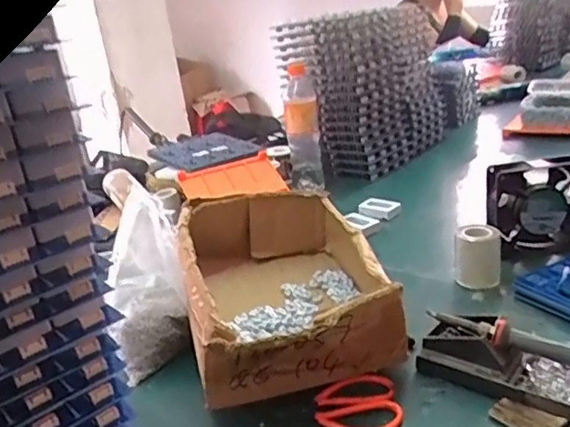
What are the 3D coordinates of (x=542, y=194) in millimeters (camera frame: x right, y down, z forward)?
(316, -24, 706)

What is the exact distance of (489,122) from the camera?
63.09 inches

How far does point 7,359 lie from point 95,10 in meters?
2.34

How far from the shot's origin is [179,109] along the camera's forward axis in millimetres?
2826

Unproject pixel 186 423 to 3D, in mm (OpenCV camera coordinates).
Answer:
(-93, 200, 547)

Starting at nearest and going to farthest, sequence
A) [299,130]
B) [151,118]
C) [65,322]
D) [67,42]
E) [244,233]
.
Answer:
[65,322]
[244,233]
[299,130]
[67,42]
[151,118]

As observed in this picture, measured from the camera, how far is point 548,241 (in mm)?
723

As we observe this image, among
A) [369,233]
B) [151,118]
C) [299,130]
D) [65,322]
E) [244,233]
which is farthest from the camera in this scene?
[151,118]

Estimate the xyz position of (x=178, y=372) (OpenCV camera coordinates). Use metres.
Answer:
(-0.114, 0.170, 0.617)

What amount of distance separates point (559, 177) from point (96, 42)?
7.146ft

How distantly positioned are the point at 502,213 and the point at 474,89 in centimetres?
83.6

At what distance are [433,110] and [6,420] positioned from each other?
44.53 inches

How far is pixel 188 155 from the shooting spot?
3.522ft

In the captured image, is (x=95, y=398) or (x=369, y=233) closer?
(x=95, y=398)

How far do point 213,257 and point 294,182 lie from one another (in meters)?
0.44

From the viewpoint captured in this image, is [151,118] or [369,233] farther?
[151,118]

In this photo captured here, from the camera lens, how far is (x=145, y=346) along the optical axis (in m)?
0.62

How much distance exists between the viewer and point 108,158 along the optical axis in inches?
52.33

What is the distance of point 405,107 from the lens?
1208 millimetres

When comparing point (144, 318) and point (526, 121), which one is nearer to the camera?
point (144, 318)

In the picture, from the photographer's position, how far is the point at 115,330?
0.64 meters

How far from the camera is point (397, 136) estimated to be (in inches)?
46.67

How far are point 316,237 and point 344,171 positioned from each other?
1.290 feet
